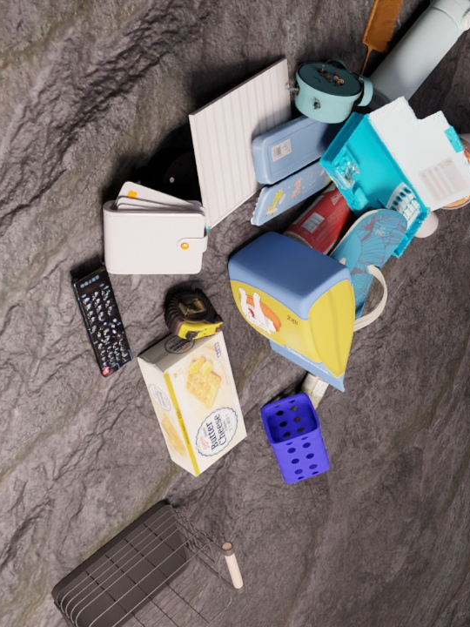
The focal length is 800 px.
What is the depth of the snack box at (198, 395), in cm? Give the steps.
Opposite edges: (169, 334), (212, 465)
Physical size ≈ 19.2 cm
Size in pixels = √((212 − 169)² + (465 − 334)²) = 138 px
Distance from the camera = focal length × physical size ÷ size in pixels = 800 × 19.2 ÷ 138 = 111.3 cm
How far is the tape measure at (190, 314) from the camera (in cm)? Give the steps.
Opposite edges: (164, 319), (222, 320)
Physical size ≈ 7.5 cm
Size in pixels = √((222 − 164)² + (320 − 319)²) = 58 px
Distance from the camera = focal length × physical size ÷ size in pixels = 800 × 7.5 ÷ 58 = 103.4 cm
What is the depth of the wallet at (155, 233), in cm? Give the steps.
Opposite edges: (103, 228), (206, 228)
Physical size ≈ 12.0 cm
Size in pixels = 206 − 103 = 103 px
Distance from the camera = focal length × physical size ÷ size in pixels = 800 × 12.0 ÷ 103 = 93.2 cm
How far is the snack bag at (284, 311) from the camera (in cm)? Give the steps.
Opposite edges: (229, 257), (353, 334)
Physical size ≈ 20.6 cm
Size in pixels = √((353 − 229)² + (334 − 257)²) = 146 px
Distance from the camera = focal length × physical size ÷ size in pixels = 800 × 20.6 ÷ 146 = 112.9 cm
